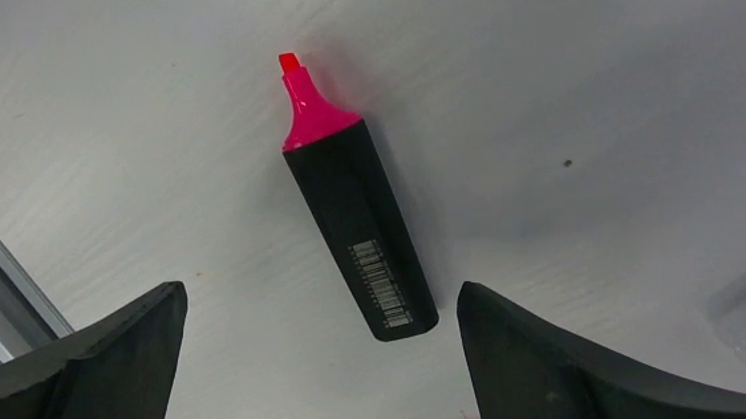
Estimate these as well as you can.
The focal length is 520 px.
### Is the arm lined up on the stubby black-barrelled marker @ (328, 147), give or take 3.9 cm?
yes

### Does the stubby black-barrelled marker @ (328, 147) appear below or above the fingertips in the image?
The stubby black-barrelled marker @ (328, 147) appears above the fingertips in the image.

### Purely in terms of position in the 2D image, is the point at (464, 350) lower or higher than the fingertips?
In the 2D image, the point at (464, 350) appears lower than the fingertips.

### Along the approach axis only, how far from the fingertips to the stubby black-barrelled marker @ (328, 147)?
About 34 mm, forward only.

